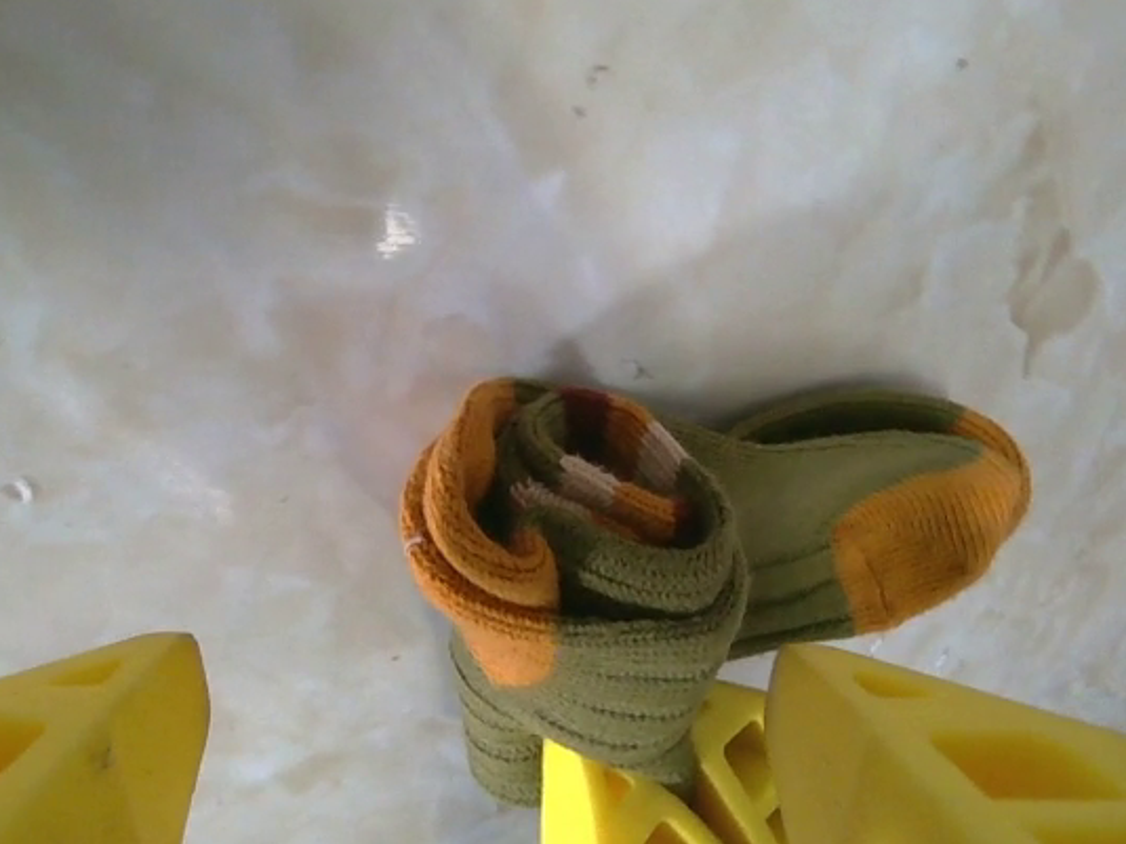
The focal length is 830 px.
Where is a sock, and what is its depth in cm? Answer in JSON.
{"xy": [586, 577], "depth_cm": 11.5}
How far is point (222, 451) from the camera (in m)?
0.132
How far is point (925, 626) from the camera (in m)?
0.283
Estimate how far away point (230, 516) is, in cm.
14.0
